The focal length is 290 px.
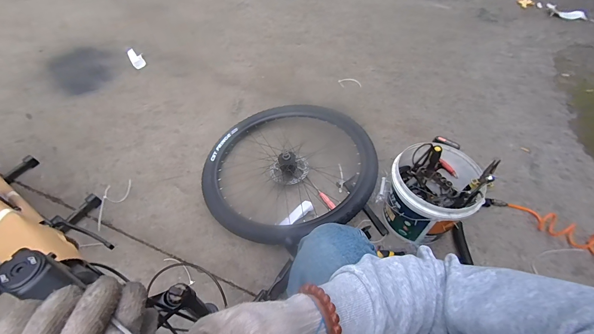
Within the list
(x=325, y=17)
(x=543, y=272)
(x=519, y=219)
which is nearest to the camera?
(x=543, y=272)

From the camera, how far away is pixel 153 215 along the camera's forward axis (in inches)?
42.12

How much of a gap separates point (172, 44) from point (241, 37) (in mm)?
437

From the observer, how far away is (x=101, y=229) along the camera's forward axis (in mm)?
1031

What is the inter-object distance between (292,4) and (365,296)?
7.688ft

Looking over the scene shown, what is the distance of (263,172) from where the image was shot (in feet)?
3.794

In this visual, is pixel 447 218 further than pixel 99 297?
Yes

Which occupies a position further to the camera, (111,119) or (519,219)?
(111,119)

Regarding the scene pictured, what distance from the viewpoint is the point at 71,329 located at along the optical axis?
194 mm

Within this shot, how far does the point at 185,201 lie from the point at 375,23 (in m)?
1.821

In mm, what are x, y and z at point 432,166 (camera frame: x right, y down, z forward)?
(469, -2, 1006)

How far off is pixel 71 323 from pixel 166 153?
1143mm

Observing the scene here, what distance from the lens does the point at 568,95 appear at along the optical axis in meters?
1.530

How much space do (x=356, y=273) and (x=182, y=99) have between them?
1402 millimetres

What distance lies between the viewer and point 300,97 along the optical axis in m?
1.519

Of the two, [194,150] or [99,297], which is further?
[194,150]

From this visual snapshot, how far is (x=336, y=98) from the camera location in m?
1.516

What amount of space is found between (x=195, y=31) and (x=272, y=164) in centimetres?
132.0

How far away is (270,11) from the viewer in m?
2.132

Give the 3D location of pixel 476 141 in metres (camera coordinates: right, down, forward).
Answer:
(0.844, -0.122, 1.359)

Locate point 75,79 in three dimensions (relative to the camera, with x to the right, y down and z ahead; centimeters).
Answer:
(-121.5, -47.9, 158.6)

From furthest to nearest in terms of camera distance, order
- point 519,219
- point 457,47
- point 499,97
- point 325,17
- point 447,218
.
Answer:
point 325,17 > point 457,47 > point 499,97 > point 519,219 > point 447,218

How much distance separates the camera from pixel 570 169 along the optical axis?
1250 mm
